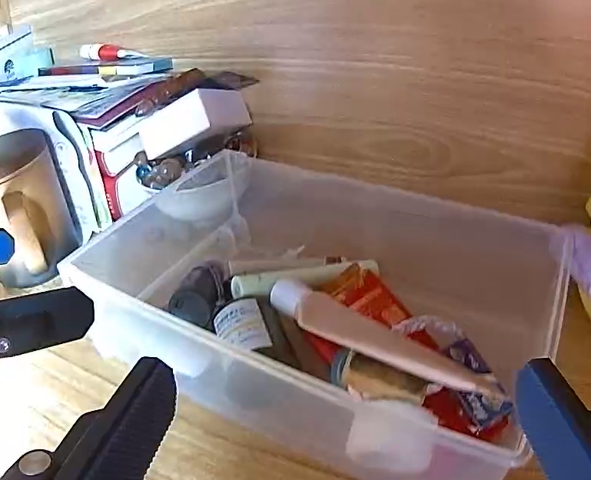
Looking at this photo, is the surface at column 179, row 37 or the surface at column 200, row 275 farther from where the picture was taken?
A) the surface at column 179, row 37
B) the surface at column 200, row 275
A
How far back from the lens is the surface at column 167, row 465?
A) 9.0 inches
B) 15.9 inches
A
Report the point-to-point distance between the surface at column 110, row 124 and the surface at column 167, row 465.
A) 10.9 inches
B) 5.4 inches
C) 2.7 inches
A
Can you tell how far the surface at column 208, row 226 is from the camera?
A) 14.3 inches
B) 25.0 inches
C) 76.1 inches
D) 43.6 inches
A
